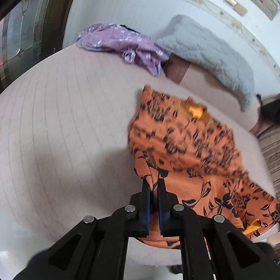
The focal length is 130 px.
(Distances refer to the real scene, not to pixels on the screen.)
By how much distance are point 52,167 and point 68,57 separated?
0.485 metres

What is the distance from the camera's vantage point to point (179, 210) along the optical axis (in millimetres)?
69

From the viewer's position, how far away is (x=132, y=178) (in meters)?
0.252

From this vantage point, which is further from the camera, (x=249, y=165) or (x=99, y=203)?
(x=249, y=165)

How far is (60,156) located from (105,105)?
0.178m

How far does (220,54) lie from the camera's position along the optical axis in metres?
0.474

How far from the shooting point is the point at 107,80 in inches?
16.06

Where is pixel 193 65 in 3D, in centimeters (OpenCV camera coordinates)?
(26.0, -38.2, 55.6)

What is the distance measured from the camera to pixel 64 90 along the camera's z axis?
321 mm

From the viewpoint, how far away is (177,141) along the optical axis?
33.4cm

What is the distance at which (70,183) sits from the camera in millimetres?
202

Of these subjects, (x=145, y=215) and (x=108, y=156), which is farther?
(x=108, y=156)

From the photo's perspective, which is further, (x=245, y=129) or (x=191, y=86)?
(x=245, y=129)

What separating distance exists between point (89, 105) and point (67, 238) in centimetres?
32.2

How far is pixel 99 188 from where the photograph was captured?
217 millimetres

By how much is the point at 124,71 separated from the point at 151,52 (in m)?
0.147

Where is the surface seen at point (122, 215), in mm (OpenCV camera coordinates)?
(-11, 43, 67)
